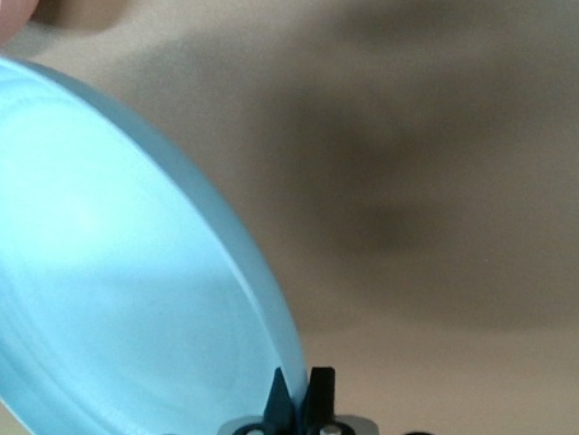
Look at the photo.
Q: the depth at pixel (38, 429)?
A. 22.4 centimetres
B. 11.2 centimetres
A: A
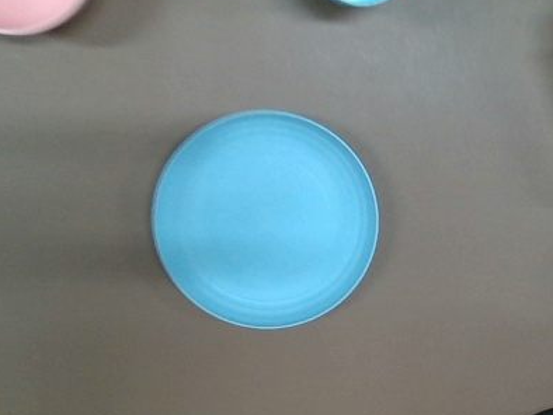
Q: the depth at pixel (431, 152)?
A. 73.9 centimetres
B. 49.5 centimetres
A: B
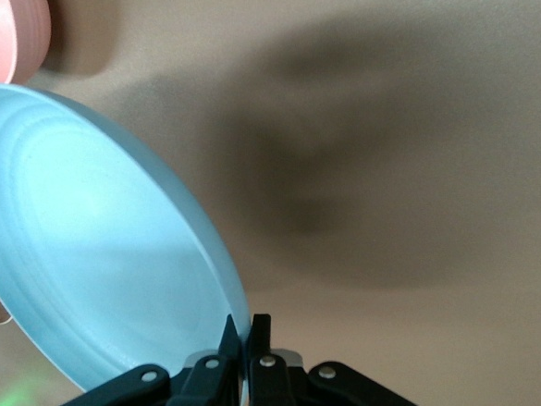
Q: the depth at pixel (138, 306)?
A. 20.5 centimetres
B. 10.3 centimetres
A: A
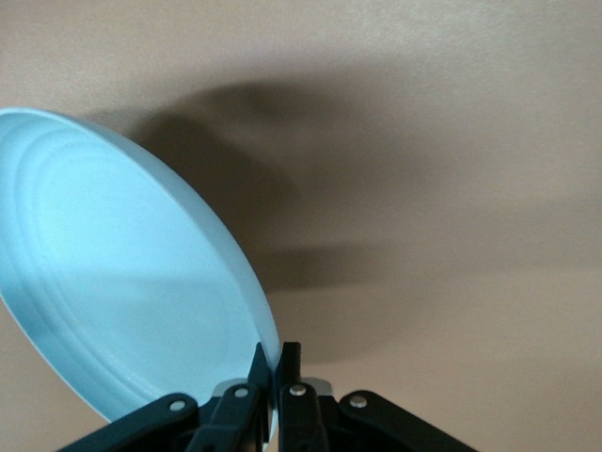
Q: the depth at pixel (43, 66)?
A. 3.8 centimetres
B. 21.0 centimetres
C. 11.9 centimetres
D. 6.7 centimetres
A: B
